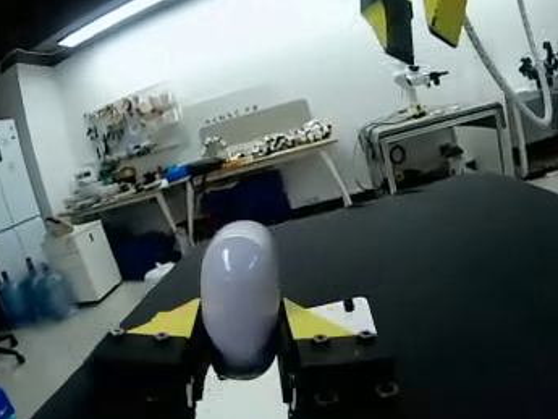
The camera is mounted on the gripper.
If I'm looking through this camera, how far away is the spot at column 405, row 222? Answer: 544 mm
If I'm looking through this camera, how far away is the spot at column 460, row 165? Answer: 2728 mm
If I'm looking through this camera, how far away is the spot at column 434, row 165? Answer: 2905 mm
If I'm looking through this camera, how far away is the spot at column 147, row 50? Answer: 3049 mm
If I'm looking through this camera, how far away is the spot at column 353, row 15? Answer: 2739 mm
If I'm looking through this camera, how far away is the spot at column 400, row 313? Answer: 322 mm
